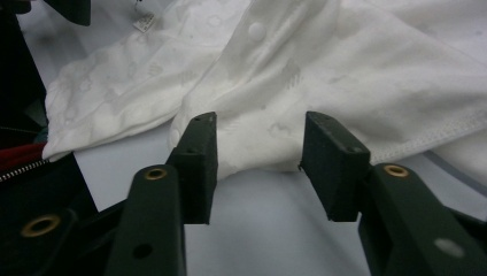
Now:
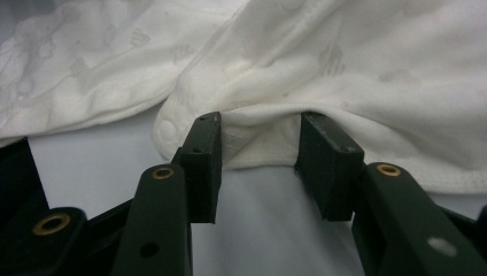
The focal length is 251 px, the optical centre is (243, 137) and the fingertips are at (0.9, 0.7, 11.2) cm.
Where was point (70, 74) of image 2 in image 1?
[104, 101]
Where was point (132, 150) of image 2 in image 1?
[155, 154]
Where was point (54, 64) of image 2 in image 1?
[92, 95]
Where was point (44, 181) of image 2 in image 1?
[88, 182]
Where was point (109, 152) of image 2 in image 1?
[138, 156]
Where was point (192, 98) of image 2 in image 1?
[190, 110]
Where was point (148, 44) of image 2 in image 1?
[162, 73]
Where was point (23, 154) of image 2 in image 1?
[68, 166]
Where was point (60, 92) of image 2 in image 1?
[98, 115]
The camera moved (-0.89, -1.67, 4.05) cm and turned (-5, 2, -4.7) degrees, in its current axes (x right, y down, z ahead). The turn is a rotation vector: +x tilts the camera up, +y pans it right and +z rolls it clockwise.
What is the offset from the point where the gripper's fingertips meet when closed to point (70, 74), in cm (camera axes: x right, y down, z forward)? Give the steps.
In image 1: (104, 101)
Lens distortion: small
Without the rotation = (104, 101) rotated by (5, -2, 4.7) degrees = (94, 65)
Parallax in x = 94 - 70 = 24 px
Pixels from centre = 94 - 243 = -149 px
Depth = (focal length · move right - pixels from centre · move ahead) / parallax = (251 · (-0.89) - (-149) · 4.05) / 24 = (-223.39 - (-603.45)) / 24 = 380.06 / 24 = 15.8 cm
Right of the camera ≈ -11.0 cm
Down from the camera ≈ -4.1 cm
Offset = (right, down, depth) - fingertips = (-11.0, -4.1, 15.8) - (0.9, 0.7, 11.2) = (-11.9, -4.8, 4.6) cm
Is that point where the fingertips would close? no
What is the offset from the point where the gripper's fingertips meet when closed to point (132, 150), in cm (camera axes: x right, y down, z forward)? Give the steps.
In image 1: (155, 154)
Lens distortion: small
Without the rotation = (155, 154) rotated by (5, -2, 4.7) degrees = (145, 124)
Parallax in y = 124 - 150 = -26 px
Pixels from centre = 124 - 137 = -13 px
Depth = (focal length · move down - pixels from centre · move ahead) / parallax = (251 · (-1.67) - (-13) · 4.05) / (-26) = (-419.17 - (-52.65)) / (-26) = -366.52 / (-26) = 14.1 cm
Right of the camera = (x - centre x) · depth / focal length = (132 - 243) · 14.1 / 251 = -6.2 cm
Down from the camera = (y - centre y) · depth / focal length = (150 - 137) · 14.1 / 251 = 0.7 cm
Offset = (right, down, depth) - fingertips = (-6.2, 0.7, 14.1) - (0.9, 0.7, 11.2) = (-7.1, 0.0, 2.9) cm
Is that point where the fingertips would close? no
